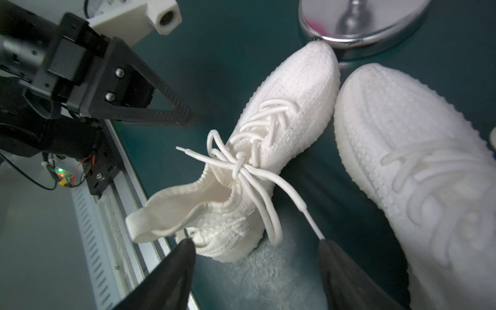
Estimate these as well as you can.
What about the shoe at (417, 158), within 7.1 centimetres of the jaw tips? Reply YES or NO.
NO
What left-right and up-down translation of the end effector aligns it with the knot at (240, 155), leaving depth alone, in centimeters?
left: 1.1 centimetres; up: 1.8 centimetres
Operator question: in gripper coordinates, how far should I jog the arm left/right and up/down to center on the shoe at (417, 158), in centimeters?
right: 11.2 centimetres; up: 3.1 centimetres
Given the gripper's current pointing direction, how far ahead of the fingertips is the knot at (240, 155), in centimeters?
7.0 centimetres
